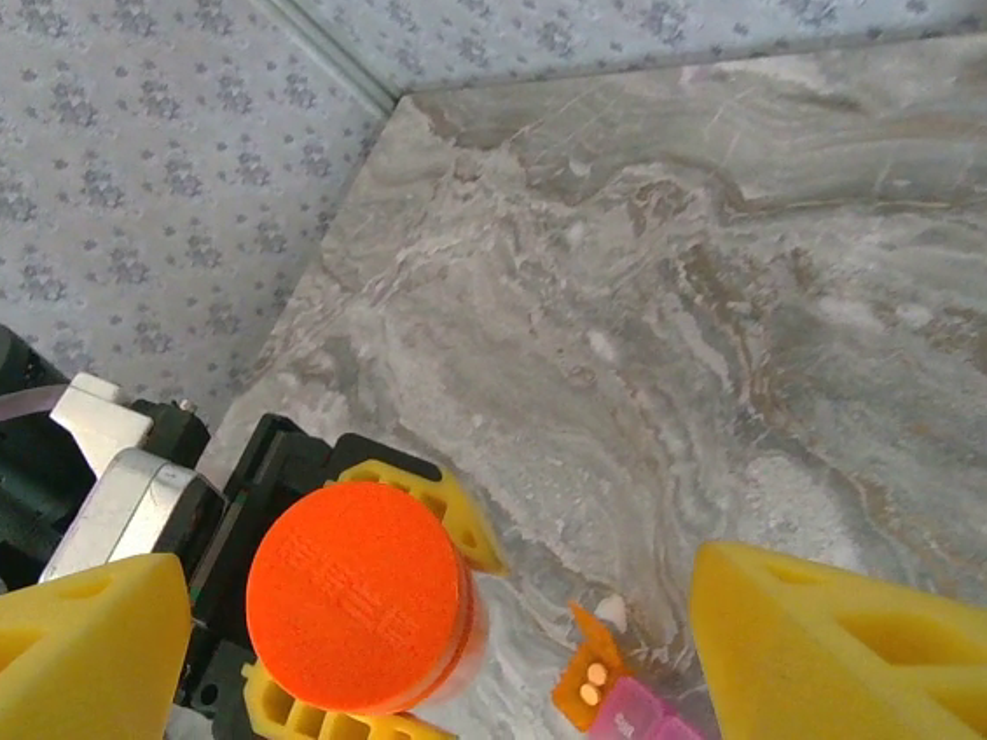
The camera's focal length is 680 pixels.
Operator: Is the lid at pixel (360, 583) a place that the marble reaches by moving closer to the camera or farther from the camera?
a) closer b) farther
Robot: a)
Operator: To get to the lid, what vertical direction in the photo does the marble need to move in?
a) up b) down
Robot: b)
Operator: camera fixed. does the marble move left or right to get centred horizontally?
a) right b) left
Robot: b)
